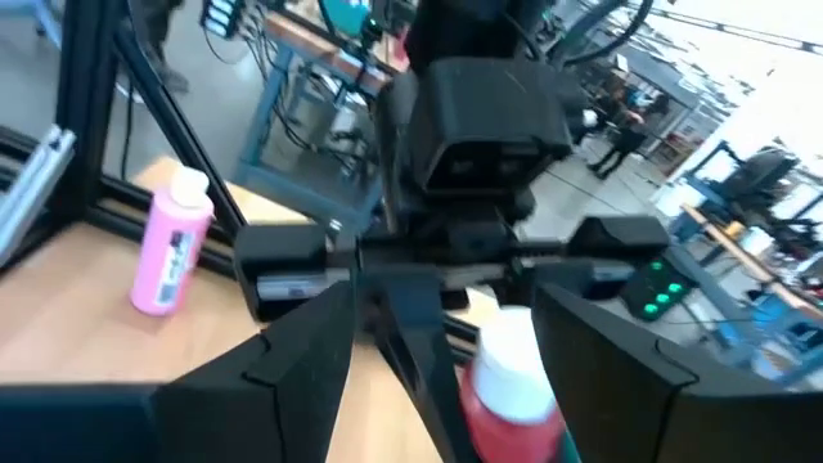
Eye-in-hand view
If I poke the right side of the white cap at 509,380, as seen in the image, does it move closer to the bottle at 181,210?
yes
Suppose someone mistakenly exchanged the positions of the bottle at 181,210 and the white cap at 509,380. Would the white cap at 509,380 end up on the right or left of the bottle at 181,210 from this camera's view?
left
